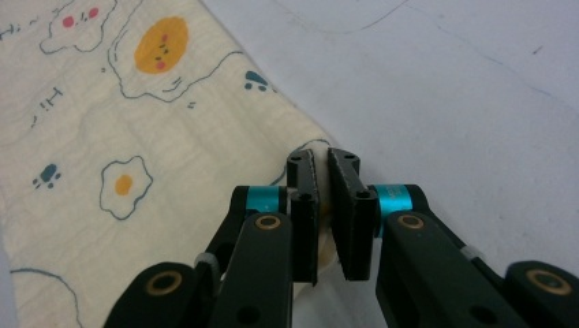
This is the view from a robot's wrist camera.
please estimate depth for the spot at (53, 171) 15.8 centimetres
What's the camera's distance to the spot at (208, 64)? 15.3 centimetres
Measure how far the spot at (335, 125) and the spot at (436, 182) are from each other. 4.4 centimetres
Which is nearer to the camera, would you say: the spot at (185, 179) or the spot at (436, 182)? the spot at (436, 182)
